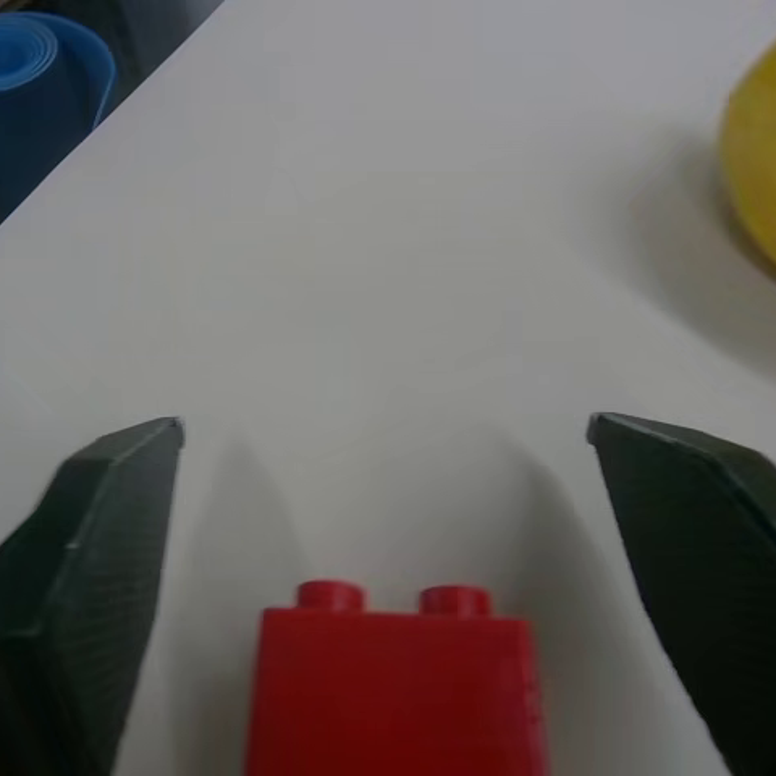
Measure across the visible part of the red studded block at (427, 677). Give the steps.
True span ≈ 3.4 cm
Edge pixels: (254, 677), (535, 677)
Span in pixels = 535 − 254 = 281 px
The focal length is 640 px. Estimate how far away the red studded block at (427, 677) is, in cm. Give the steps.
Distance = focal length × true span ÷ span in pixels = 640 × 3.4 ÷ 281 = 7.7 cm
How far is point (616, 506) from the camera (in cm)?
9.1
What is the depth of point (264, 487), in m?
0.117
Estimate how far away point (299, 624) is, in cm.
8.1
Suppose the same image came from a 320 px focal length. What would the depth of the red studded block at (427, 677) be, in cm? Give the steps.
Distance = focal length × true span ÷ span in pixels = 320 × 3.4 ÷ 281 = 3.9 cm
